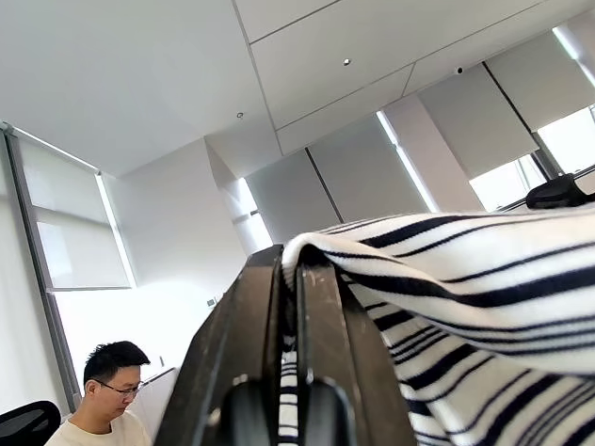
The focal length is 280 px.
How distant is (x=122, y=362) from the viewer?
886 mm

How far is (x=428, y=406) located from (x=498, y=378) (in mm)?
22

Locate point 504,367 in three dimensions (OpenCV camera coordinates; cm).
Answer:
(6.2, 4.3, 8.3)

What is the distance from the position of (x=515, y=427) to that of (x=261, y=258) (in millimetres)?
91

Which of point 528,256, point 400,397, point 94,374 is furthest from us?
point 94,374

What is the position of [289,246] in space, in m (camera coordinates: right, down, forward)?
(-0.002, 0.007, 0.081)

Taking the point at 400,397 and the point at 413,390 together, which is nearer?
the point at 400,397

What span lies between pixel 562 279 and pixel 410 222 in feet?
0.130

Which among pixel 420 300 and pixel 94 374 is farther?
pixel 94 374

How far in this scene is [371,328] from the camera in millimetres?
60

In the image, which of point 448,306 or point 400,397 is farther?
point 448,306

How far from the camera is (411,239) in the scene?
85 mm

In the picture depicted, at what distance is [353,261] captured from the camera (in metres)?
0.076

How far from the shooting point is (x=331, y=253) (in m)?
0.077

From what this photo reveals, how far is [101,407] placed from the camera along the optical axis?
0.858m

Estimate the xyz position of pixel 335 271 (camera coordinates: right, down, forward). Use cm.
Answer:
(1.0, 1.3, 7.3)

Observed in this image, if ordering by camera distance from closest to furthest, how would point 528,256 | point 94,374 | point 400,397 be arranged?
1. point 400,397
2. point 528,256
3. point 94,374

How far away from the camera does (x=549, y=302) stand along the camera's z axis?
0.074 metres

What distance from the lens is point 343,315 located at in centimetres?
6.0

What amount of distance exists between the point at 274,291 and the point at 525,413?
8.5 cm

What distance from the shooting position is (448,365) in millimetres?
85

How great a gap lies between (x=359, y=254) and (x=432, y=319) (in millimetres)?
28

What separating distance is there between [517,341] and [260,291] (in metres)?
0.073
